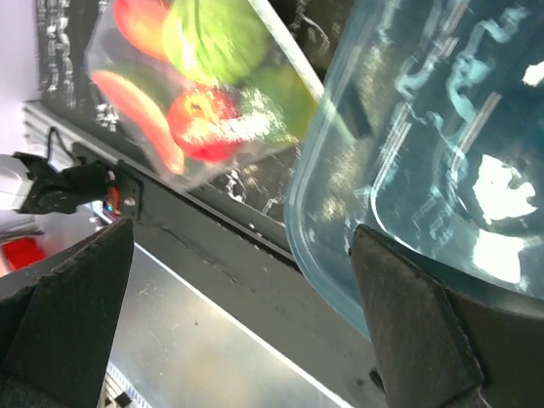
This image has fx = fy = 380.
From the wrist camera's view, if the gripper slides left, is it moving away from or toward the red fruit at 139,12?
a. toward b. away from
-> a
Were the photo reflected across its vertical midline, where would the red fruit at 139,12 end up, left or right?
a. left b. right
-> b
